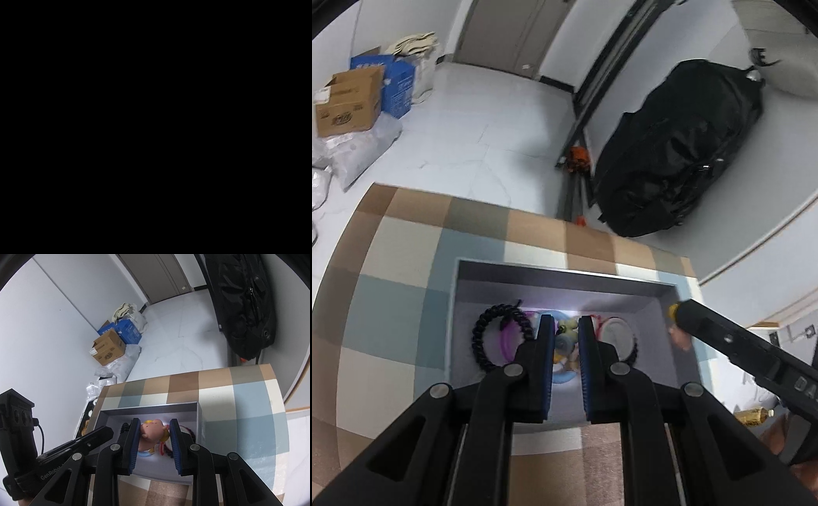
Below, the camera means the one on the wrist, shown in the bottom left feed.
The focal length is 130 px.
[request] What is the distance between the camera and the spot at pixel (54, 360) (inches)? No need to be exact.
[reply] 32 in
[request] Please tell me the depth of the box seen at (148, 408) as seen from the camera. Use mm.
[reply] 183 mm
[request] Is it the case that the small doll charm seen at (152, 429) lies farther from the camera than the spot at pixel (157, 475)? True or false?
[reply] false
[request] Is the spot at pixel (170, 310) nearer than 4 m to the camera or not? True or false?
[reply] true
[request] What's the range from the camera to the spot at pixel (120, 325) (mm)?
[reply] 1228 mm
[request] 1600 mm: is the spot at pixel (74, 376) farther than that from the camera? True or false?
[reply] false
